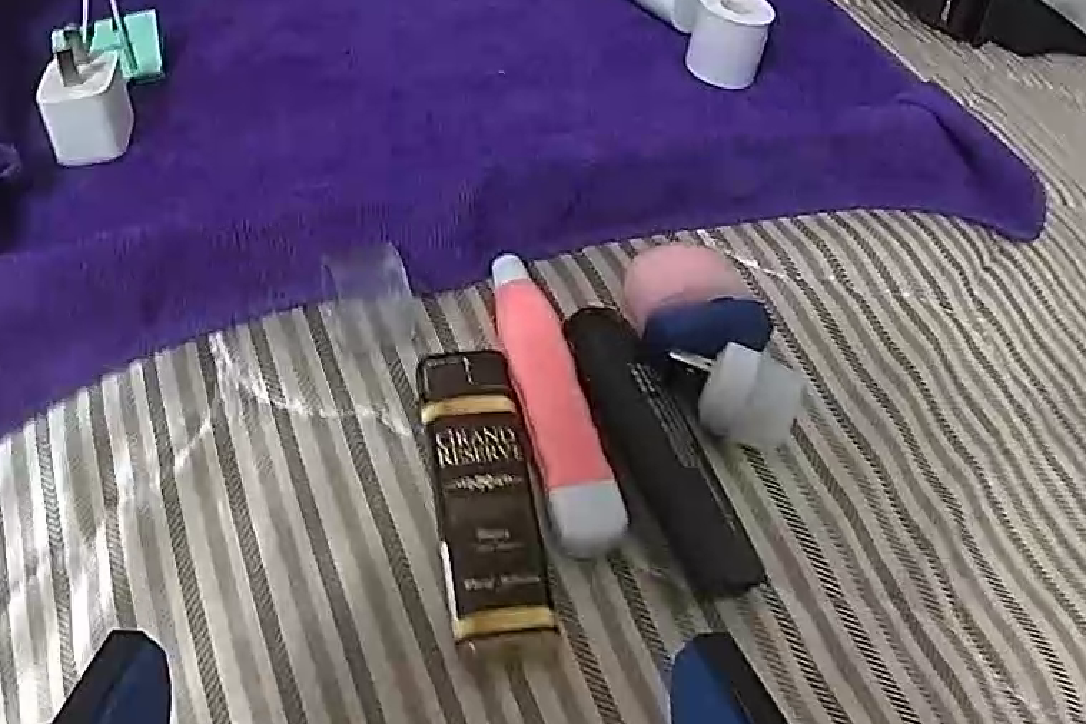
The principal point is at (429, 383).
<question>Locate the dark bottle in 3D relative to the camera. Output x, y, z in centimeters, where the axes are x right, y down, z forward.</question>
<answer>(1.5, 2.1, 19.5)</answer>
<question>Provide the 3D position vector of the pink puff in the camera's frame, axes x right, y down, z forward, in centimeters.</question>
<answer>(6.9, -3.6, 22.4)</answer>
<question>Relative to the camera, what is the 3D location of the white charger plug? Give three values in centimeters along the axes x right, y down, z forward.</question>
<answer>(-10.9, -9.9, 25.7)</answer>
